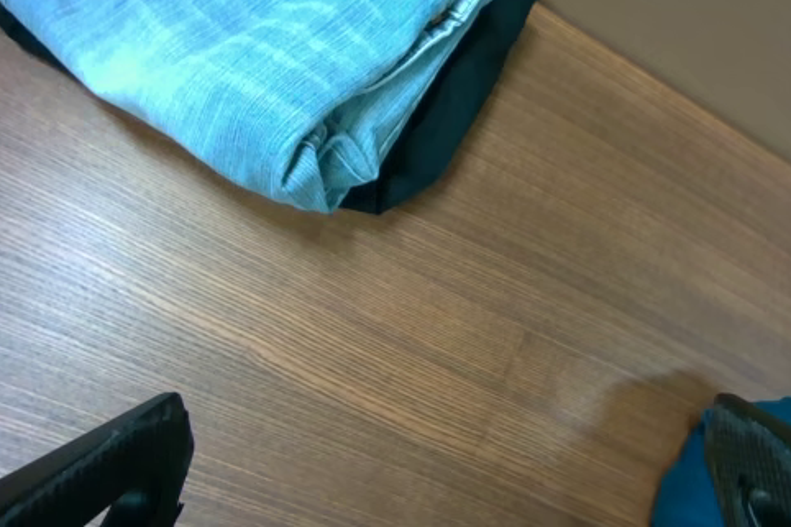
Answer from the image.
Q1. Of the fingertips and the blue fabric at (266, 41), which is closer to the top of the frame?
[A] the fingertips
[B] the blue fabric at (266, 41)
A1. [B] the blue fabric at (266, 41)

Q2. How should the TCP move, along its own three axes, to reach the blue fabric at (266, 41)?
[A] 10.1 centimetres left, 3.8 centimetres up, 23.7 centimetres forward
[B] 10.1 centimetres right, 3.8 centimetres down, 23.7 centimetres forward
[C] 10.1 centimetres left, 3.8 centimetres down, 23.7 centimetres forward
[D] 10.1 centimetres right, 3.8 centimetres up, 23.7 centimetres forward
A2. [A] 10.1 centimetres left, 3.8 centimetres up, 23.7 centimetres forward

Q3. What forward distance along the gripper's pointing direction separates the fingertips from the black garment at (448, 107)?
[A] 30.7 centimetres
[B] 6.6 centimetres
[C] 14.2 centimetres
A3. [A] 30.7 centimetres

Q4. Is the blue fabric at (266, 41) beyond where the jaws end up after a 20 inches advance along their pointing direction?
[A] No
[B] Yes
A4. [A] No

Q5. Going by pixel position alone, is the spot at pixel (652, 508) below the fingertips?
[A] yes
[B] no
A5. [A] yes

